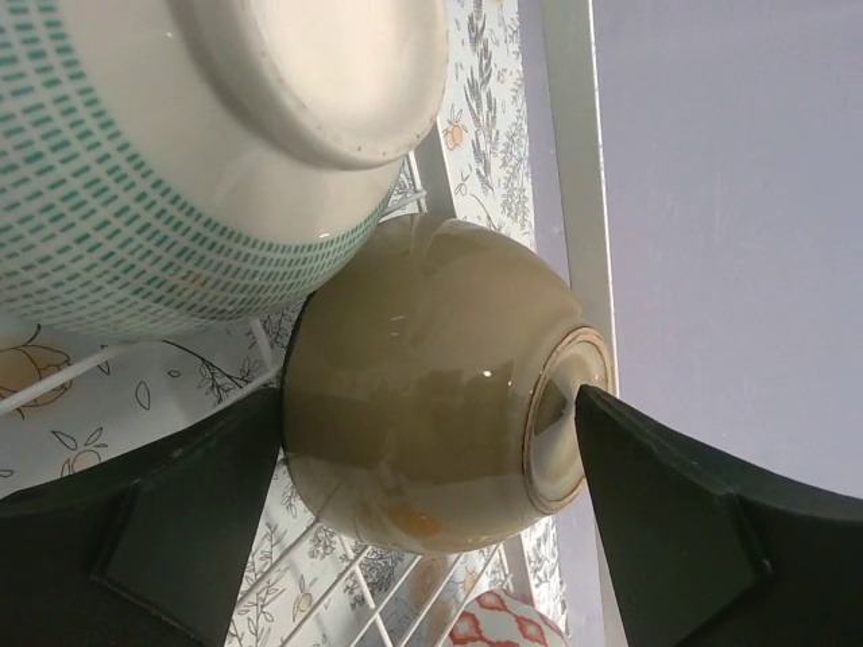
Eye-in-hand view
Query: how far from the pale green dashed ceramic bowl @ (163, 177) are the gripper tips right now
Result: The gap from the gripper tips to the pale green dashed ceramic bowl @ (163, 177) is around 9.3 cm.
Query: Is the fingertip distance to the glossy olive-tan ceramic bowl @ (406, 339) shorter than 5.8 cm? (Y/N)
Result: Y
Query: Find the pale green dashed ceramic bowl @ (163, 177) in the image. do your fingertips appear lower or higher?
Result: In the image, the fingertips appear lower than the pale green dashed ceramic bowl @ (163, 177).
